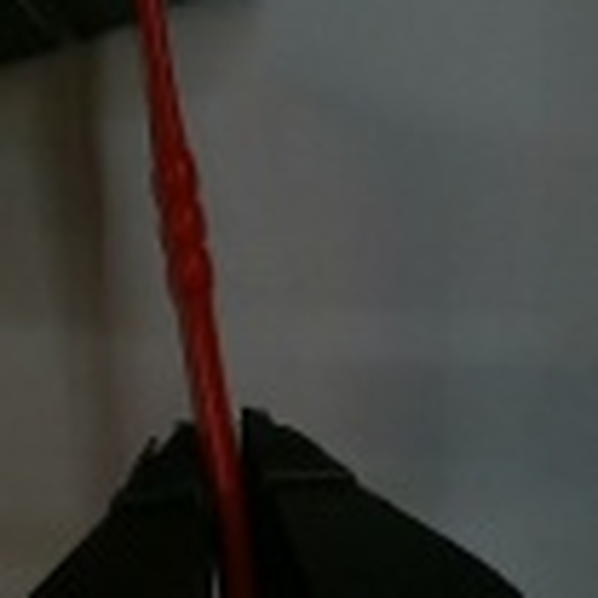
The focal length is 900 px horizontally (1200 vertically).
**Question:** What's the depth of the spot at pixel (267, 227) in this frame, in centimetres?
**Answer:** About 19.7 centimetres from the camera.

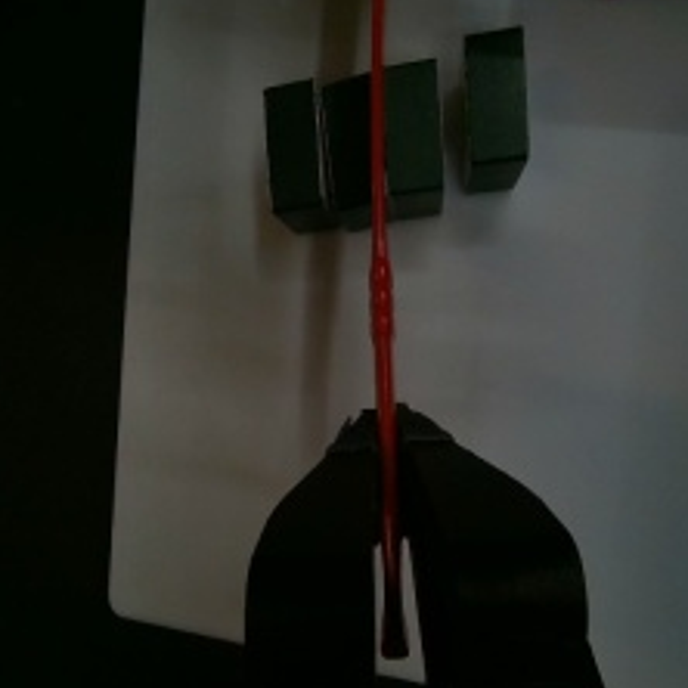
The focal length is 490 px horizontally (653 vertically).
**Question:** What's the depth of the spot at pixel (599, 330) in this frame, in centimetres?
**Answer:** About 20.1 centimetres from the camera.

